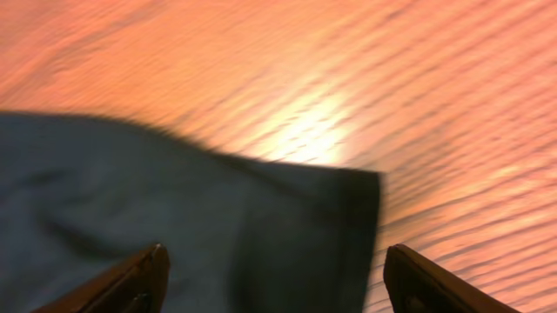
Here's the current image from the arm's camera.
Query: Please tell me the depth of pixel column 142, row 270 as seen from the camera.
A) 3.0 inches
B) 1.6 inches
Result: A
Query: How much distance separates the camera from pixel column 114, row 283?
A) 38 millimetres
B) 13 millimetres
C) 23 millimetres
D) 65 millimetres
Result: D
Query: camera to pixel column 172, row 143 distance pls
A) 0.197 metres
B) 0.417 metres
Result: A
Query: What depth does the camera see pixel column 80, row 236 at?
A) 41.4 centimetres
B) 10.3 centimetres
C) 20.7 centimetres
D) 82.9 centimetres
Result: C
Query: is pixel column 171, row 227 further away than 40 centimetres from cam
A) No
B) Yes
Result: A
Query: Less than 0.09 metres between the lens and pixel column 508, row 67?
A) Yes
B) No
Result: B
